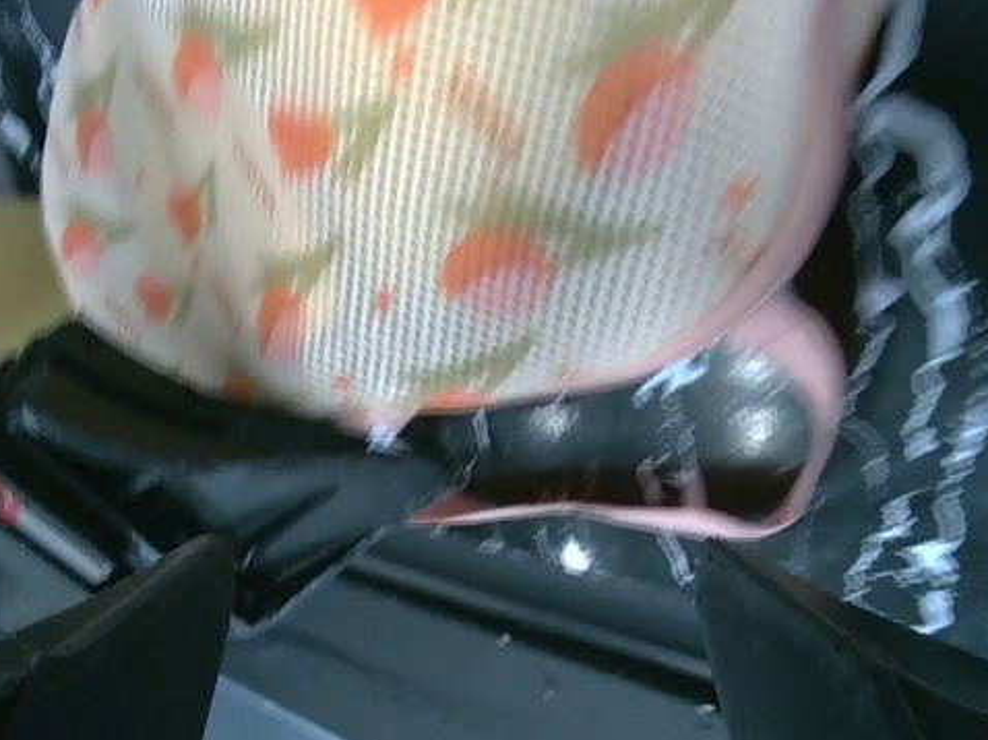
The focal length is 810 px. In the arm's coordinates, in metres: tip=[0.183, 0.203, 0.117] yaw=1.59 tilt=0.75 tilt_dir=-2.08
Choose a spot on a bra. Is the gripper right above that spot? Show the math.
Bra: pixel (368, 189)
Going straight down, the gripper lands at: (704, 370)
Offset right in the picture ~ -0.064 m
Offset up in the picture ~ 0.050 m
Picture right, in the arm's axes = (cos(yaw), sin(yaw)) = (cos(1.59), sin(1.59)) = (-0.019, 1.000)
Picture up, in the arm's axes = (-sin(yaw), cos(yaw)) = (-1.000, -0.019)
Move = offset right * picture right + offset up * picture up = -0.064 * (-0.019, 1.000) + 0.050 * (-1.000, -0.019) = (-0.049, -0.065) m
New position = tip + move = (0.183, 0.203) + (-0.049, -0.065) = (0.134, 0.138) m
Distance to move = sqrt((-0.049)**2 + (-0.065)**2) = 0.081 m
Lined up (within 0.02 m)? 0.081 >= 0.02, so no
